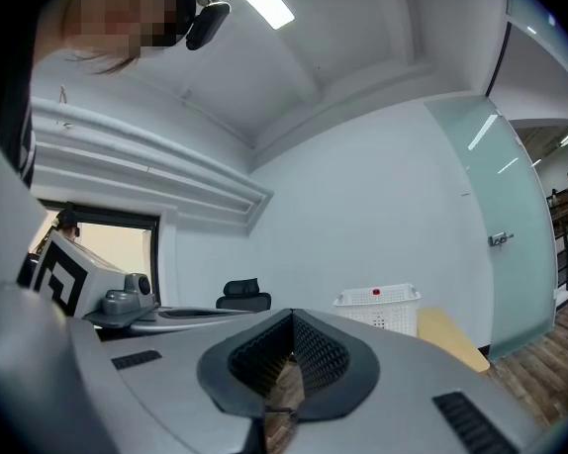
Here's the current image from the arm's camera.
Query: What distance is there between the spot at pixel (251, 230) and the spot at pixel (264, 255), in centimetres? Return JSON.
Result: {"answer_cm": 38.8}
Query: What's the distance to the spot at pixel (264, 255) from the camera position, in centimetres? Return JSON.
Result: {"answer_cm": 177.1}
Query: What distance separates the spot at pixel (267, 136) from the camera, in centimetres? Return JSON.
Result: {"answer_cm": 218.6}
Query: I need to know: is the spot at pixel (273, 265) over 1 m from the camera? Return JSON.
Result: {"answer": true}
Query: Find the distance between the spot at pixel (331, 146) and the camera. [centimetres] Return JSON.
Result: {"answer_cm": 145.7}
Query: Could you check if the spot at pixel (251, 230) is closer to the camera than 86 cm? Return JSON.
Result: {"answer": false}
